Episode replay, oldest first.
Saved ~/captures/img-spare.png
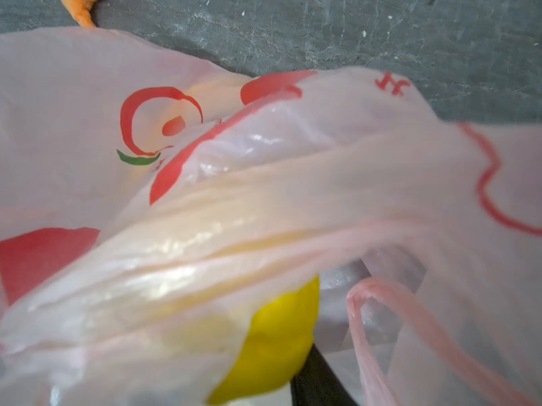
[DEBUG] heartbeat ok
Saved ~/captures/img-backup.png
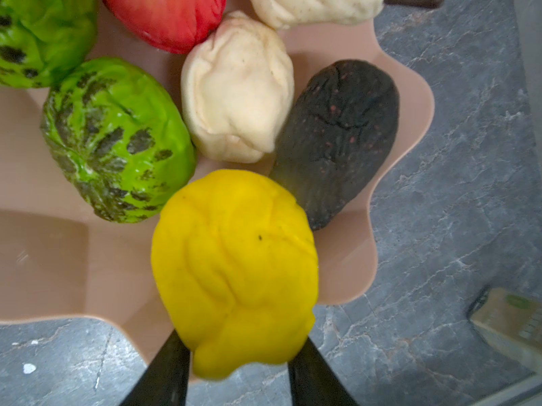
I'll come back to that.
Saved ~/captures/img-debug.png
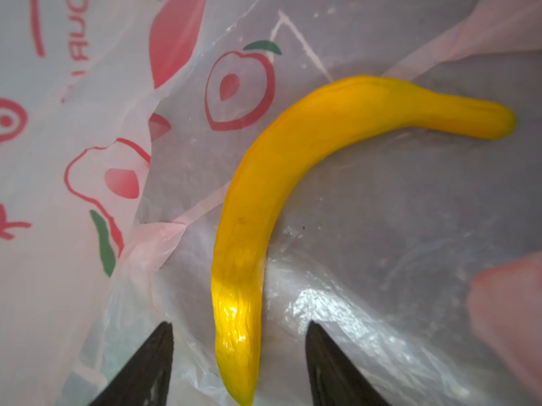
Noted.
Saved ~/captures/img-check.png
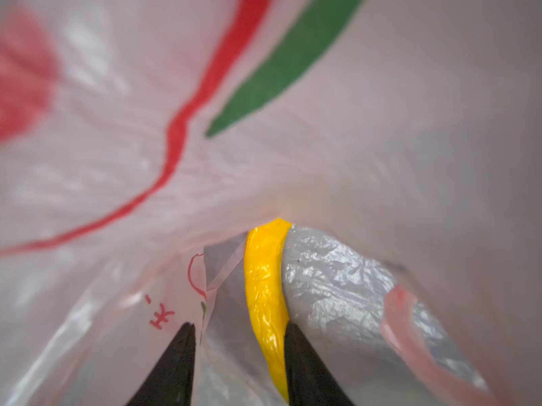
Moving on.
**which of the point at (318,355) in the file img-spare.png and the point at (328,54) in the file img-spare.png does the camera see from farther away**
point at (328,54) in the file img-spare.png

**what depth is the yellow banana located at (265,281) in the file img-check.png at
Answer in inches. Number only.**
6.4

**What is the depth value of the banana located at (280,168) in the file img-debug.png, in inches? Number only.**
4.6

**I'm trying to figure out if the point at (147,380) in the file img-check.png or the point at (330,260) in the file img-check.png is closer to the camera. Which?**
point at (147,380) in the file img-check.png

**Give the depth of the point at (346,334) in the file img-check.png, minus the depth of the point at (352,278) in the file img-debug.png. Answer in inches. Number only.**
2.1

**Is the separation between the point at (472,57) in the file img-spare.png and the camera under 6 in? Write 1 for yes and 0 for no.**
0

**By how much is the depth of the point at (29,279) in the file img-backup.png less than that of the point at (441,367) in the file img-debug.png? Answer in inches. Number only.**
0.9

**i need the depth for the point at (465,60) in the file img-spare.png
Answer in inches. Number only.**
9.2

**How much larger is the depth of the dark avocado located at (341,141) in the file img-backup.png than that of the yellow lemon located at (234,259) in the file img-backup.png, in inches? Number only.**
1.6

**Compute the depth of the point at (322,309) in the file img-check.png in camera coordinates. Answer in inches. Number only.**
7.2

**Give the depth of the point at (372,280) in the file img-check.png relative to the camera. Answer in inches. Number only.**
6.7

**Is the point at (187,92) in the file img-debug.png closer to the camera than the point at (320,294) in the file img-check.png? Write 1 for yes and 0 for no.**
1

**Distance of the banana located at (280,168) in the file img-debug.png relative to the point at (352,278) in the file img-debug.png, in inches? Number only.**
2.6

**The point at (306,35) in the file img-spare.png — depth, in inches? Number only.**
9.1

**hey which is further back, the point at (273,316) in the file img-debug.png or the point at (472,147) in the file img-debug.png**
point at (273,316) in the file img-debug.png

